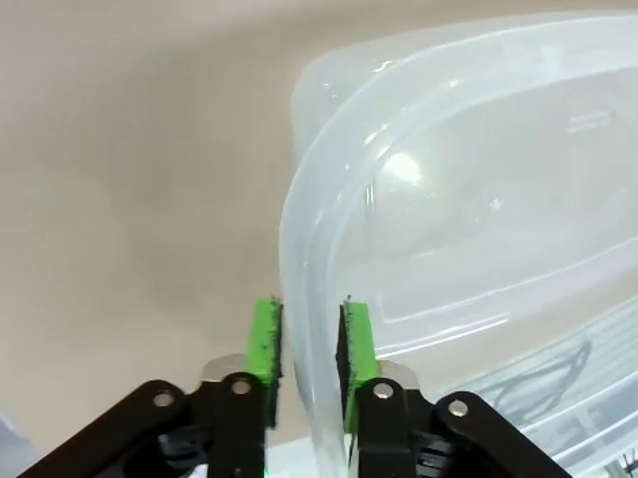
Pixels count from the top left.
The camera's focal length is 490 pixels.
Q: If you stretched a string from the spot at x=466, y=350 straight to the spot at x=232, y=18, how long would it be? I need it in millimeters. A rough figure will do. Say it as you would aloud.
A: two hundred three millimetres
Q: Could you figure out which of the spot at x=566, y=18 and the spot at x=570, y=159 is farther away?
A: the spot at x=570, y=159
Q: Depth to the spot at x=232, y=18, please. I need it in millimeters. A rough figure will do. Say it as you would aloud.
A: one hundred fifty-three millimetres
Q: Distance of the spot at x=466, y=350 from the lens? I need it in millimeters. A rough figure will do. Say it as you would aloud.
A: two hundred fifty-seven millimetres
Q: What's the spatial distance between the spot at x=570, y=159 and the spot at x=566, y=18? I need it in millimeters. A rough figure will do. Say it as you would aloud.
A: sixty-seven millimetres
